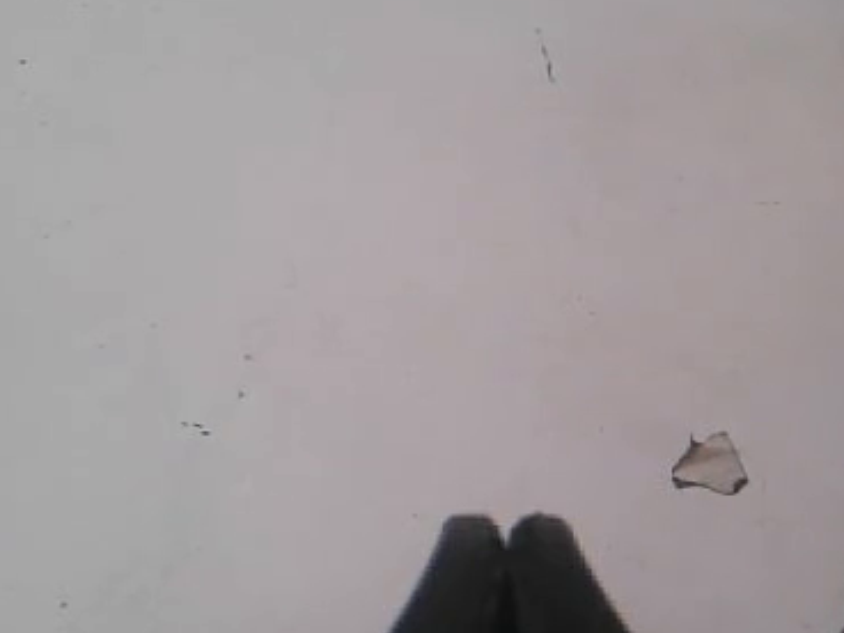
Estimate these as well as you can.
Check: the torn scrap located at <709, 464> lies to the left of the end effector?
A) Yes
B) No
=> B
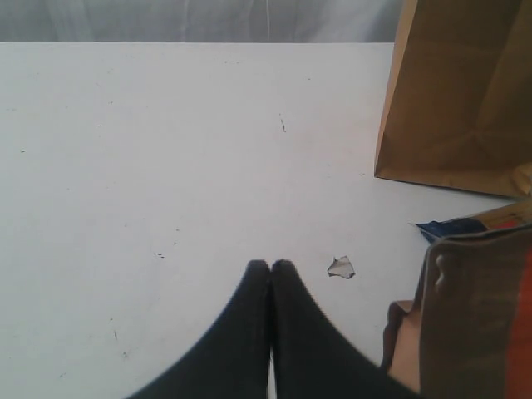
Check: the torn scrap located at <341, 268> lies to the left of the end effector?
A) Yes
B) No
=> B
